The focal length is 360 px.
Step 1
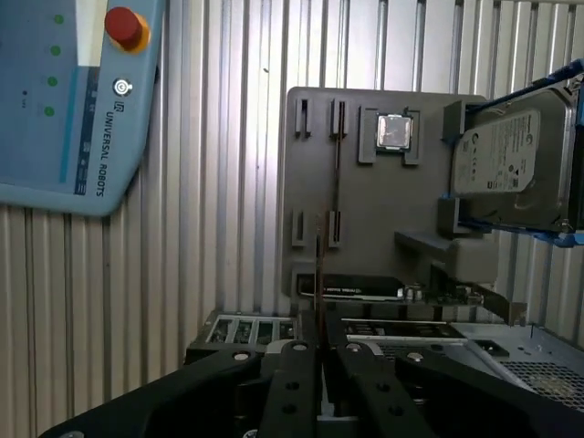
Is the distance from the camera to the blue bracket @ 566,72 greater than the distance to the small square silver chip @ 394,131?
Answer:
No
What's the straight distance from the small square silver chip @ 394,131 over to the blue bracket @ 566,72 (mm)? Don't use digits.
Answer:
One hundred forty-six millimetres
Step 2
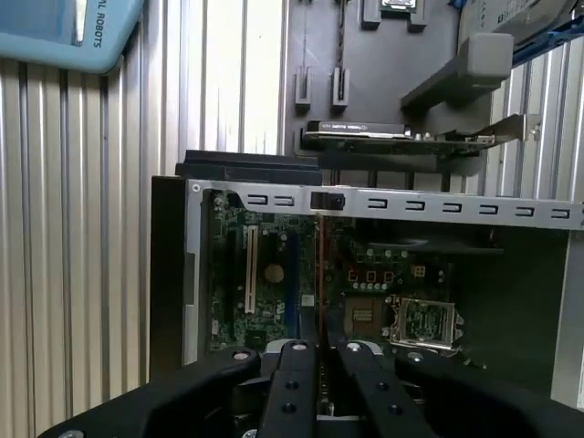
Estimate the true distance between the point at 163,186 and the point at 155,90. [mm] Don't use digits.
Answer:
Two hundred two millimetres
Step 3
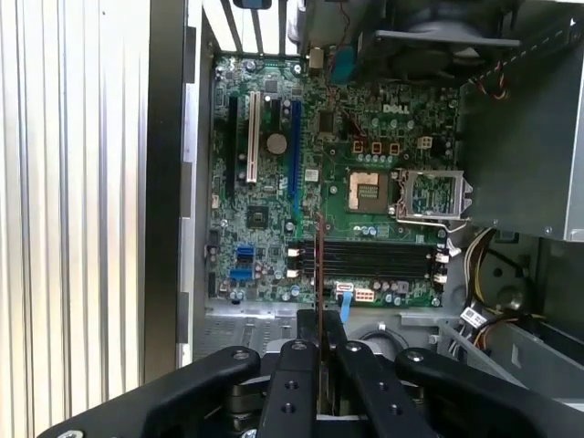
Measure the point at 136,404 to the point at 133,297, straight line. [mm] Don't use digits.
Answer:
Three hundred twenty-nine millimetres
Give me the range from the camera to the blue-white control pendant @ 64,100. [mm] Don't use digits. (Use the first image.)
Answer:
Three hundred thirty-two millimetres
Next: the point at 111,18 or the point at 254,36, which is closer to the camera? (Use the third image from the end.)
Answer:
The point at 111,18
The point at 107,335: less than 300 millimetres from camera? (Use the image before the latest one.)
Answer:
No
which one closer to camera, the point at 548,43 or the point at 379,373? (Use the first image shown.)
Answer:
The point at 379,373
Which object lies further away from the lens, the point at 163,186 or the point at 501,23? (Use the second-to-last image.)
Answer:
The point at 501,23
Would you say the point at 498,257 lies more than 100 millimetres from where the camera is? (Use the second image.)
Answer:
Yes
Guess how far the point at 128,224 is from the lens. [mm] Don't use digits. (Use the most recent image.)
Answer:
Three hundred seventy-three millimetres
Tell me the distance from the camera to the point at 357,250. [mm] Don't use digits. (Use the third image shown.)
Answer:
Three hundred sixty-eight millimetres
